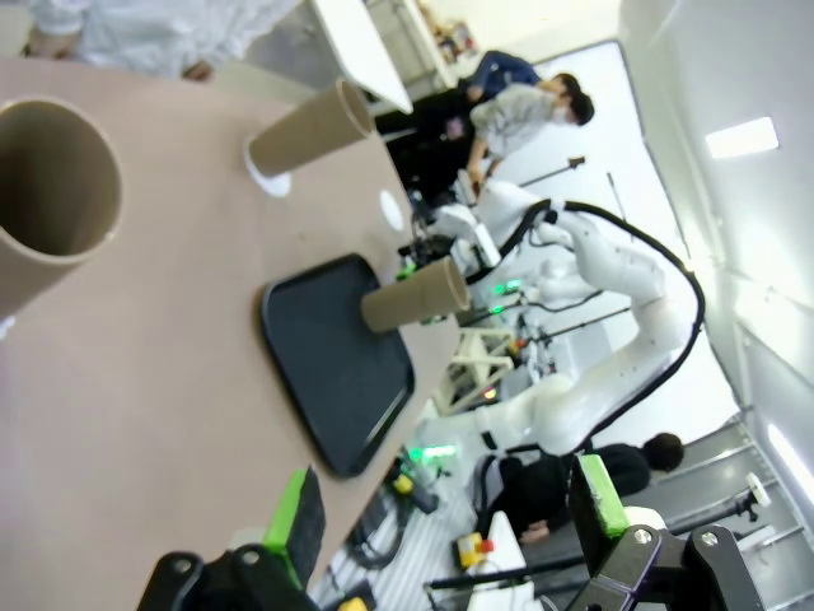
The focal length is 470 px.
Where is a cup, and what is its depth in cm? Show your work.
Position in the image: (434, 292)
Edge pixels: (363, 314), (464, 280)
Apparent size = sqrt((464 - 363)^2 + (314 - 280)^2) = 107 px
Real size: about 17.1 cm
Depth = focal length * real size / apparent size = 470 * 17.1 / 107 = 75.1 cm
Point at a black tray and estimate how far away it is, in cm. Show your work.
Position in the image: (349, 378)
Edge pixels: (305, 273), (378, 445)
Apparent size = sqrt((378 - 305)^2 + (445 - 273)^2) = 187 px
Real size: about 26.1 cm
Depth = focal length * real size / apparent size = 470 * 26.1 / 187 = 65.6 cm
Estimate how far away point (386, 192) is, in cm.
104.7
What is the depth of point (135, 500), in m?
0.295
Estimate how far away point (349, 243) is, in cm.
78.8
